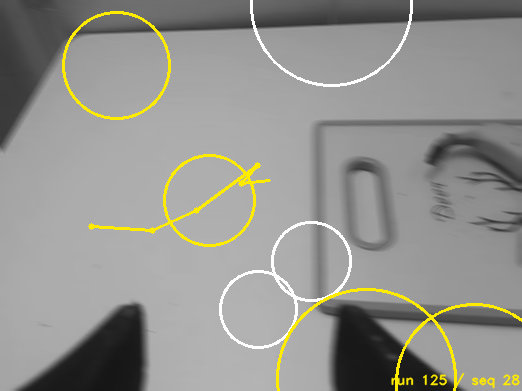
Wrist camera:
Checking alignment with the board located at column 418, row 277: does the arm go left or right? right
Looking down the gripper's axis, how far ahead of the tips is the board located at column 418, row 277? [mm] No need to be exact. about 234 mm
